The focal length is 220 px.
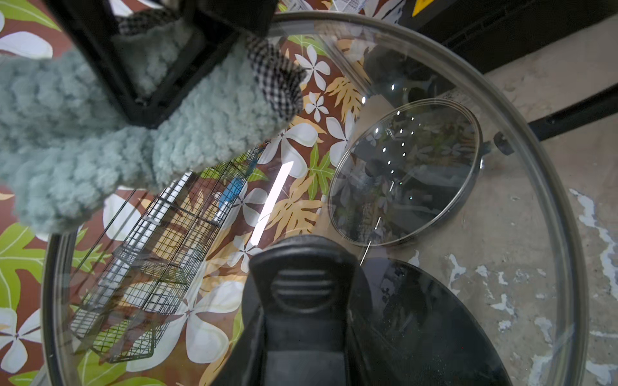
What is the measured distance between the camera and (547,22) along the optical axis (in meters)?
0.370

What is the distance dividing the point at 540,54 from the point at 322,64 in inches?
22.29

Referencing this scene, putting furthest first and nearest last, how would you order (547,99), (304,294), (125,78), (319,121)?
(319,121) → (547,99) → (125,78) → (304,294)

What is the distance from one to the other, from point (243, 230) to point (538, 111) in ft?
2.075

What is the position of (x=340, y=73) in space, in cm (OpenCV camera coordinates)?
(12.9, -41.6, 82.5)

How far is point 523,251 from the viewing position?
28.3 centimetres

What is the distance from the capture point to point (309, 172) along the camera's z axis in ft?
2.349

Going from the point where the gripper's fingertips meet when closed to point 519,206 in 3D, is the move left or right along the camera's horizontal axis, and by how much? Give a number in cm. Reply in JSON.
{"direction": "right", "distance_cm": 30.5}

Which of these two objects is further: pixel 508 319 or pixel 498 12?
pixel 498 12

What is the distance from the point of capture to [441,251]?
0.359 m

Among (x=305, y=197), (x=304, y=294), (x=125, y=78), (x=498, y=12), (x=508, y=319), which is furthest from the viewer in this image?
(x=305, y=197)

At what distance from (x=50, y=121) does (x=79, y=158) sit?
0.058ft

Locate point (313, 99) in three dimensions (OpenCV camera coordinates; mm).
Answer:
(23, -291, 745)

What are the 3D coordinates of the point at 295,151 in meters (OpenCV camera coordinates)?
(-0.036, -0.113, 0.689)

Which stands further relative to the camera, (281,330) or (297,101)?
(297,101)

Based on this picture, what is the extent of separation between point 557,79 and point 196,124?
0.548 meters

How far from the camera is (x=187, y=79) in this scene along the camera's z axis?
98 mm

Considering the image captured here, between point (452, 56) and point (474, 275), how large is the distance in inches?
11.99

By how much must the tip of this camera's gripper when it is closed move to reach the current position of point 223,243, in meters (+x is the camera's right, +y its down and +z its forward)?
(-0.212, 0.077, 0.458)

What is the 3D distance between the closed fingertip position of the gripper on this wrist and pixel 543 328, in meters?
0.313

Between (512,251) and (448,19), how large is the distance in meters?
0.401

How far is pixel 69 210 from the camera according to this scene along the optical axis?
88 mm

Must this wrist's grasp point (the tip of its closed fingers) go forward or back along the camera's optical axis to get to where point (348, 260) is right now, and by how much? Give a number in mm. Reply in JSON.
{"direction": "back", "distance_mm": 27}

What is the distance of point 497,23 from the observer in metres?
0.385

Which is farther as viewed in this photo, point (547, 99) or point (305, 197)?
point (305, 197)

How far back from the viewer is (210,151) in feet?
0.337

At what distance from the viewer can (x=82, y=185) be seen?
0.090m
